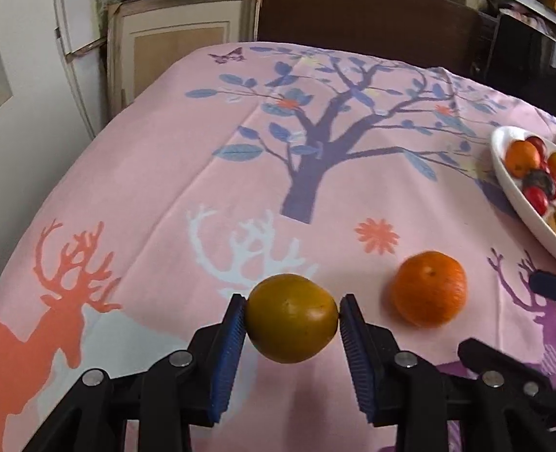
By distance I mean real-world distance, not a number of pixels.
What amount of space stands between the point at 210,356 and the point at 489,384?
80 mm

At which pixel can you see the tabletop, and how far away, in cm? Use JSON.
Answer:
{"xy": [248, 162], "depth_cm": 25.5}

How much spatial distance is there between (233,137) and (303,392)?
23.1 centimetres

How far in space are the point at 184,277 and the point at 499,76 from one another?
46.97 inches

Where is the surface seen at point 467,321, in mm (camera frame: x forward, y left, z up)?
(164, -126, -64)

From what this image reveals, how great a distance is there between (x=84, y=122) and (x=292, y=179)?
1.247 m

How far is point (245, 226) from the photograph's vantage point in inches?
8.25

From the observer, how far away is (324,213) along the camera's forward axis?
22.1cm

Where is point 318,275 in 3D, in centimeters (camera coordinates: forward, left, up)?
(18.7, -2.6, -3.2)

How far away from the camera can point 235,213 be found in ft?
0.710

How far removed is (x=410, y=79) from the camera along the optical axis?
1.330 feet

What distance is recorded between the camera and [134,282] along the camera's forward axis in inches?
6.81

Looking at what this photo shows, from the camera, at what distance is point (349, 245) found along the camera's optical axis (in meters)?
0.203

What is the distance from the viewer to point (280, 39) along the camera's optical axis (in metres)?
0.945

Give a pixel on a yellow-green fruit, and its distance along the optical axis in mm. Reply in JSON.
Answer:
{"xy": [292, 318], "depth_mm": 105}

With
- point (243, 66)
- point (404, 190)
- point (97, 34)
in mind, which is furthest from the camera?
point (97, 34)

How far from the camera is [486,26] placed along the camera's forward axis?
0.709 m

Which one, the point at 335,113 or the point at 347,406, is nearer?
the point at 347,406

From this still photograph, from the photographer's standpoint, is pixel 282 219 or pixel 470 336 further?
pixel 282 219
